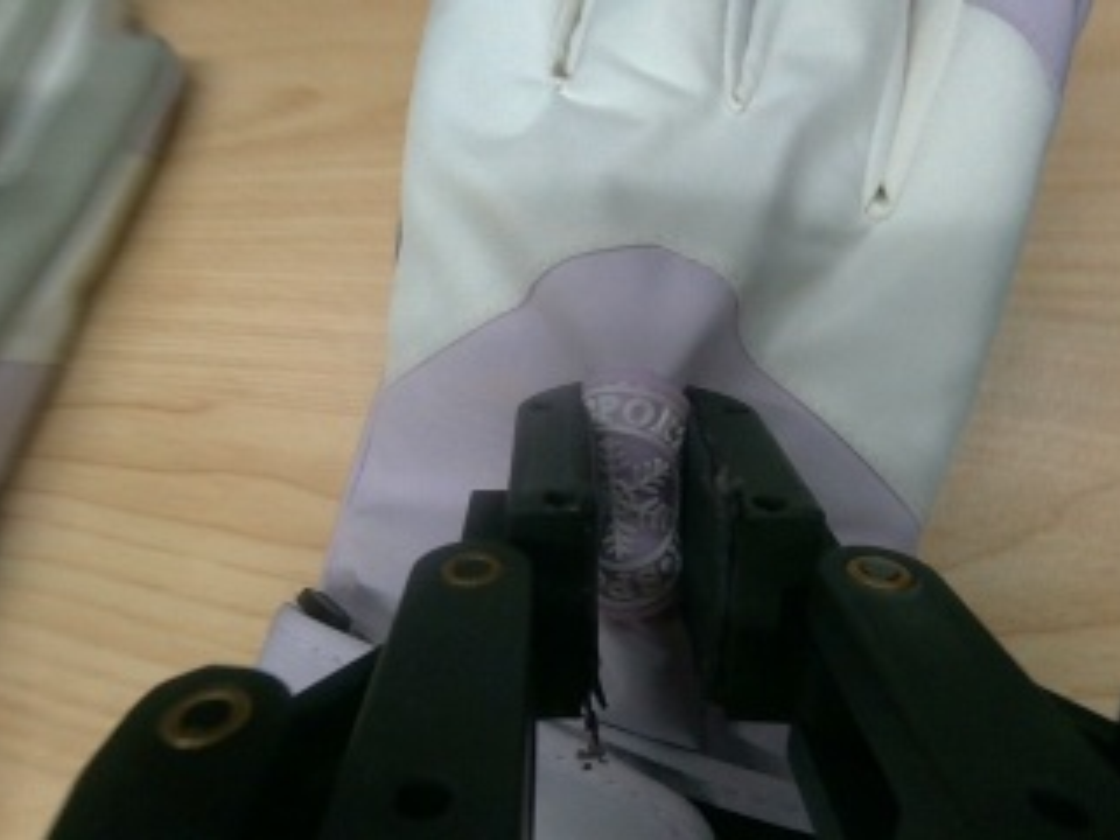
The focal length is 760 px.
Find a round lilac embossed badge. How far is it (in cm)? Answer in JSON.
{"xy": [635, 404], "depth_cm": 9.9}
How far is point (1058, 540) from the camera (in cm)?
13.9
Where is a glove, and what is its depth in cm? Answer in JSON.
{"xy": [621, 274], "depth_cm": 10.6}
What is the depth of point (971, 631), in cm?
6.1
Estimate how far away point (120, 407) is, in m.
0.189
